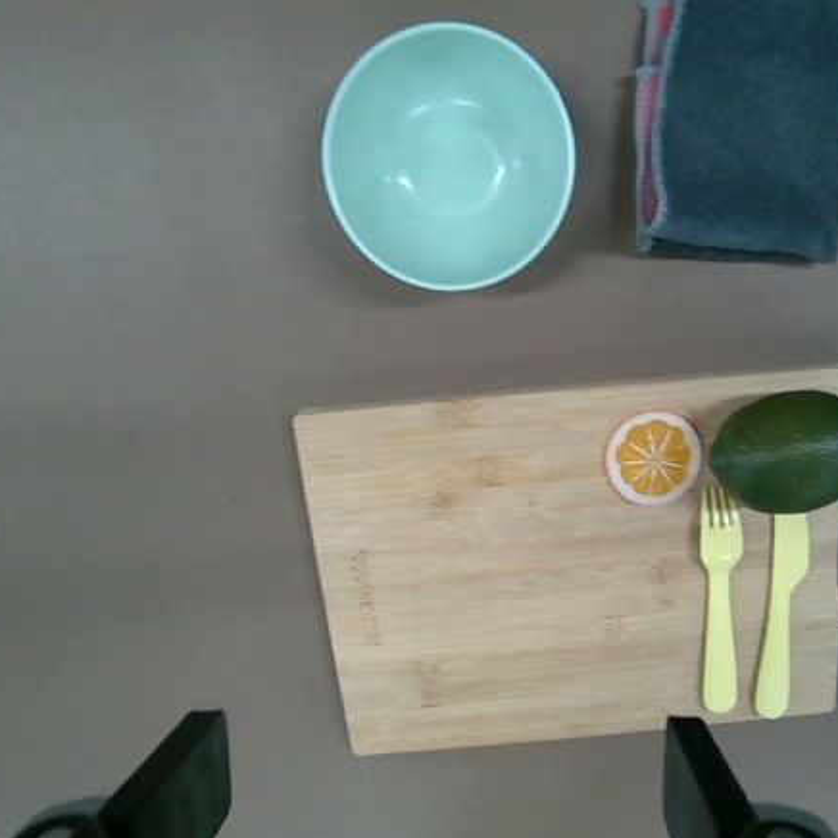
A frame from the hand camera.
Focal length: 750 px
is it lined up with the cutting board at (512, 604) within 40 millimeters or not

No.

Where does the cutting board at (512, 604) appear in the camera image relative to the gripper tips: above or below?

Above.

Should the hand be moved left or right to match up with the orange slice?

Right.

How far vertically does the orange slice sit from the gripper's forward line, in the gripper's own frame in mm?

32 millimeters up.

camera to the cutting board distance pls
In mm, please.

469 millimeters.

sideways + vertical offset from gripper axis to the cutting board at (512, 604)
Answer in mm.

20 millimeters right; 63 millimeters down.

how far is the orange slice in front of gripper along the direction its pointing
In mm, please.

278 millimeters.

